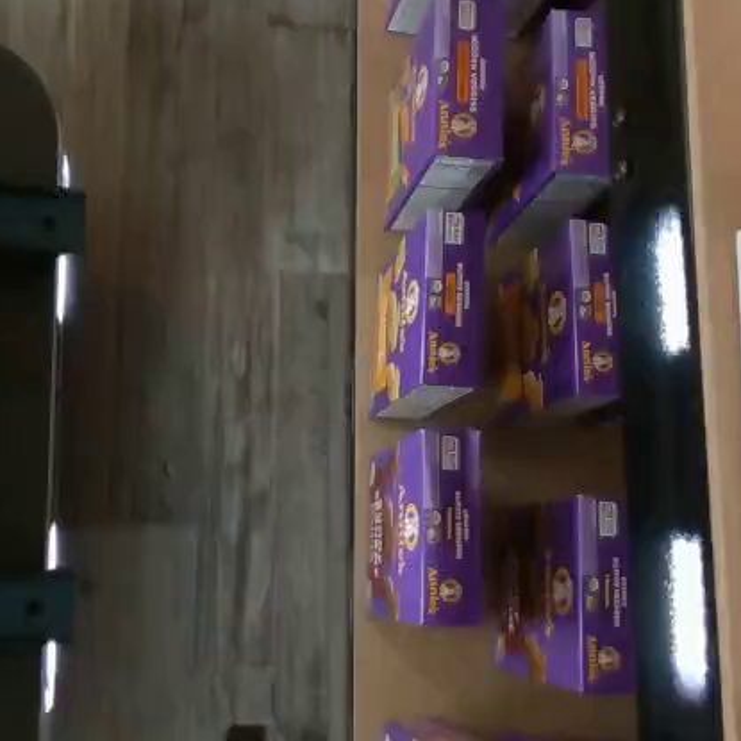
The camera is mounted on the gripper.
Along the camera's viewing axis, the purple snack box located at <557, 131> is 0.866 meters out.
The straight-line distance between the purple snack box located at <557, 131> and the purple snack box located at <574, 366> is 0.192 meters.
